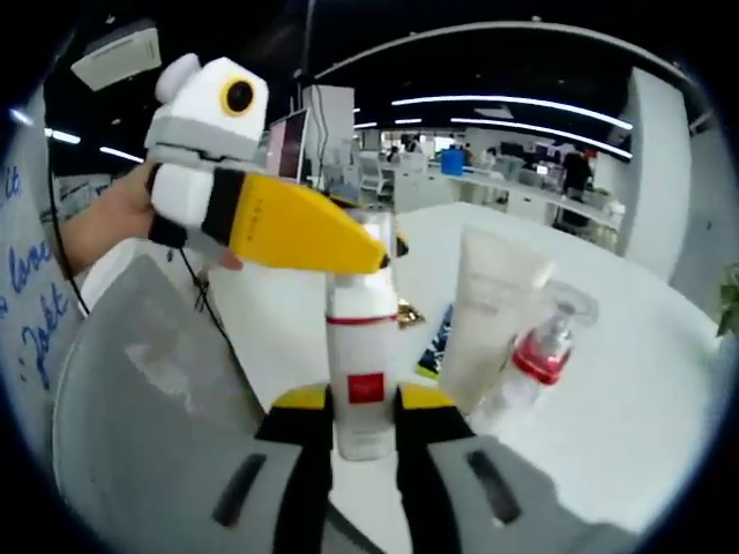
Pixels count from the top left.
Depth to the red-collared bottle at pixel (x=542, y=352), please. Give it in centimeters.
11.0
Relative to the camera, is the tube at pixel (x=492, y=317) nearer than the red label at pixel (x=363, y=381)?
no
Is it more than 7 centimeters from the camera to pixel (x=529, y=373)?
yes
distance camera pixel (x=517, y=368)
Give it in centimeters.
12.0
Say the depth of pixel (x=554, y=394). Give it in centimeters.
20.3
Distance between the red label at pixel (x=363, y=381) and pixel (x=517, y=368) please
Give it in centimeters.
9.8
